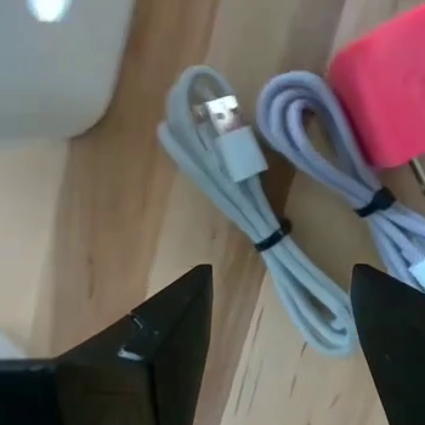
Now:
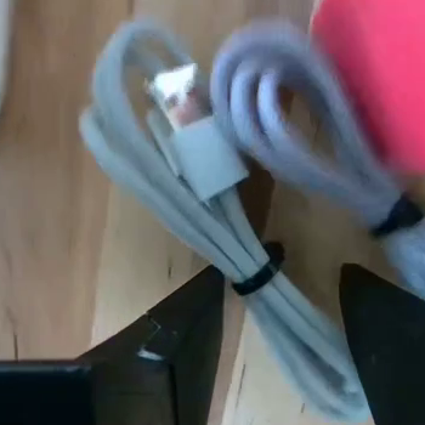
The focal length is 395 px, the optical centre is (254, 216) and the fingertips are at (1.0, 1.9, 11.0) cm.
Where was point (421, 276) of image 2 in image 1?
[394, 246]
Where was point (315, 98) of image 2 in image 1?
[326, 119]
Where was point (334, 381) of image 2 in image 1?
[328, 319]
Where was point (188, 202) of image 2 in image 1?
[226, 184]
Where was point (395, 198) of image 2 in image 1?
[376, 190]
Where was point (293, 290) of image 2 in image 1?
[297, 250]
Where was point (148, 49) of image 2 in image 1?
[205, 85]
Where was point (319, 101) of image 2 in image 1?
[330, 121]
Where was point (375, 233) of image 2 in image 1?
[360, 214]
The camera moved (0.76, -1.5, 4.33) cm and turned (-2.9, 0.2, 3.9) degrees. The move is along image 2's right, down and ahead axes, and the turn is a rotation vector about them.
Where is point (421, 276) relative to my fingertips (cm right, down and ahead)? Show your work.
Same point in image 1: (394, 246)
Lens distortion: small
Corrected for the turn = (394, 246) rotated by (2.9, -0.2, -3.9) degrees = (393, 216)
Disparity in y = 216 - 276 = -60 px
Pixels from centre = 216 - 216 = 0 px
Depth = (focal length * move down - pixels from centre * move ahead) / disparity = (395 * (-1.5) - 0 * 4.33) / (-60) = (-592.5 - 0) / (-60) = -592.5 / (-60) = 9.9 cm
Right of the camera = (x - centre x) * depth / focal length = (421 - 254) * 9.9 / 395 = 4.2 cm
Down from the camera = (y - centre y) * depth / focal length = (276 - 216) * 9.9 / 395 = 1.5 cm
Offset = (right, down, depth) - fingertips = (4.2, 1.5, 9.9) - (1.0, 1.9, 11.0) = (3.2, -0.4, -1.1) cm
Between the fingers? maybe
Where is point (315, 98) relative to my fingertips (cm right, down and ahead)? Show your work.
Same point in image 1: (326, 119)
Lens distortion: small
Corrected for the turn = (326, 119) rotated by (2.9, -0.2, -3.9) degrees = (318, 93)
Disparity in y = 93 - 98 = -5 px, too small to triangulate
Depth by eye ~ 9.3 cm
Right of the camera = (x - centre x) * depth / focal length = (315 - 254) * 9.3 / 395 = 1.4 cm
Down from the camera = (y - centre y) * depth / focal length = (98 - 216) * 9.3 / 395 = -2.8 cm
Offset = (right, down, depth) - fingertips = (1.4, -2.8, 9.3) - (1.0, 1.9, 11.0) = (0.4, -4.7, -1.7) cm
Between the fingers? no
